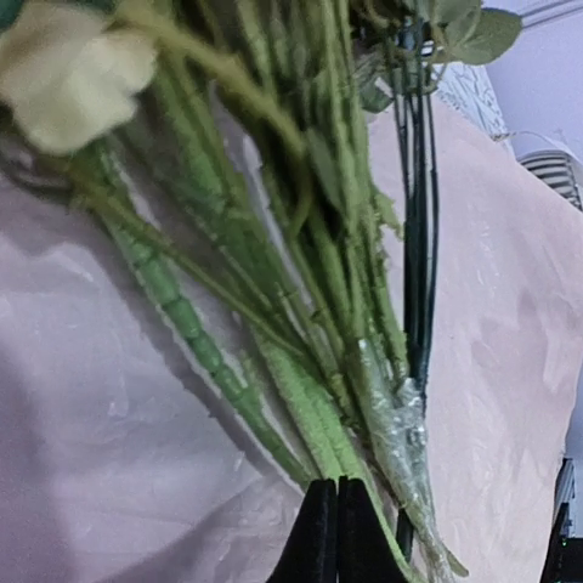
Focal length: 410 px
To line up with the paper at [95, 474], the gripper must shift left.
